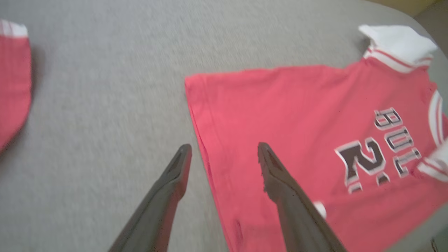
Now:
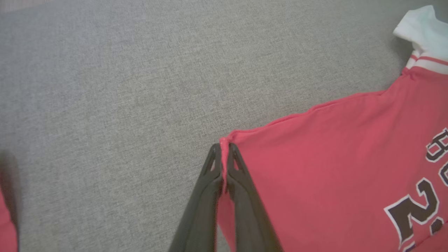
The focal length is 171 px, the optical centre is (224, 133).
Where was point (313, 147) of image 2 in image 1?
[282, 89]
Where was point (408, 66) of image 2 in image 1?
[364, 56]
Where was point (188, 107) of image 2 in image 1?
[191, 46]
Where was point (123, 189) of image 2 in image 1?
[129, 87]
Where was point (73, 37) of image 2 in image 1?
out of view
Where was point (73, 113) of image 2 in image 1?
[100, 31]
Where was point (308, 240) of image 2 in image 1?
hidden
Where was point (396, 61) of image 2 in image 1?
[355, 53]
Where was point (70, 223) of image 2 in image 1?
[79, 103]
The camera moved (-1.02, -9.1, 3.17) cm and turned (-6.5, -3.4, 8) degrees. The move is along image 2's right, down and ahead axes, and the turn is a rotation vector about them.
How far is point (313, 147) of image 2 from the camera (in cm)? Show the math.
Match in image 1: (282, 89)
Lens distortion: small
Corrected for the turn = (282, 89) rotated by (6.5, 3.4, -8) degrees = (288, 57)
Shift in y = 57 - 147 = -90 px
Pixels from centre = 57 - 133 = -76 px
Depth = (focal length × move down - pixels from centre × move ahead) / shift = (171 × (-9.1) - (-76) × 3.17) / (-90) = (-1556.1 - (-240.92)) / (-90) = -1315.18 / (-90) = 14.6 cm
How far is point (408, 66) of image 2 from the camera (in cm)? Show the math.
Match in image 1: (364, 56)
Lens distortion: too large to triangulate
Depth by eye ≈ 18.2 cm
